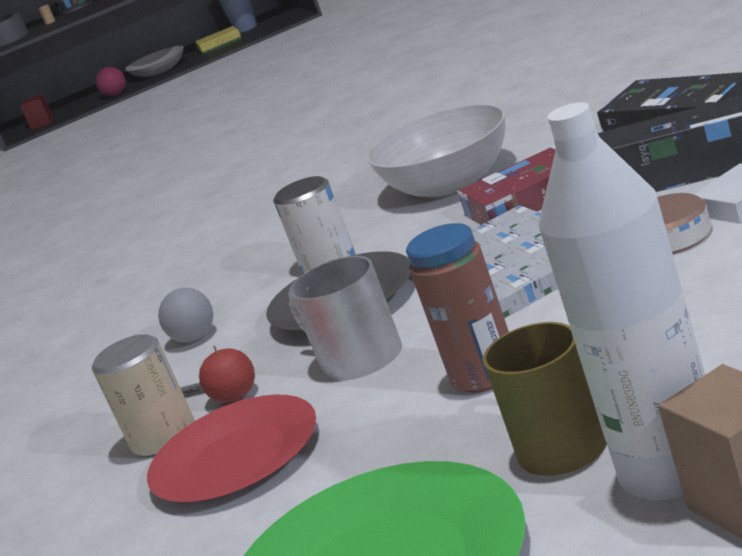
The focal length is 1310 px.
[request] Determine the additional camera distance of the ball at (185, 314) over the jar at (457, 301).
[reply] 35 cm behind.
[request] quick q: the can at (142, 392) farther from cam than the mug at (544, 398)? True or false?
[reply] true
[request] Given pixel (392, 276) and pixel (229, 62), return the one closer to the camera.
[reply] Pixel (392, 276) is the nearer one.
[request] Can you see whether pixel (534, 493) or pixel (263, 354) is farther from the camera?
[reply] Pixel (263, 354) lies farther out.
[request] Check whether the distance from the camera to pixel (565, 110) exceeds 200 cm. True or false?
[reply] false
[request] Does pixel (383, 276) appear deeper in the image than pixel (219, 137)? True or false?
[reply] false
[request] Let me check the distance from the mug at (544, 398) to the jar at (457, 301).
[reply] They're about 18 cm apart.
